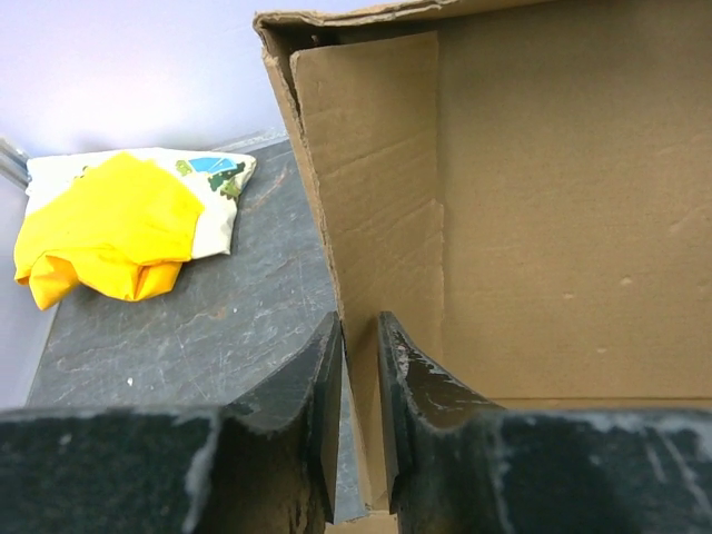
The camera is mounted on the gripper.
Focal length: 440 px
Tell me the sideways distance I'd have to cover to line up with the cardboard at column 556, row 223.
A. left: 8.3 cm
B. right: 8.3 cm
B
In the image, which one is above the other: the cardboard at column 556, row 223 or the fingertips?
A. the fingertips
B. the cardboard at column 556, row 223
B
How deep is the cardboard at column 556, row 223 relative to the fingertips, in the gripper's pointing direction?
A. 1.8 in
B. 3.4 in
A
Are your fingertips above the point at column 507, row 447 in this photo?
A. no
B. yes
B
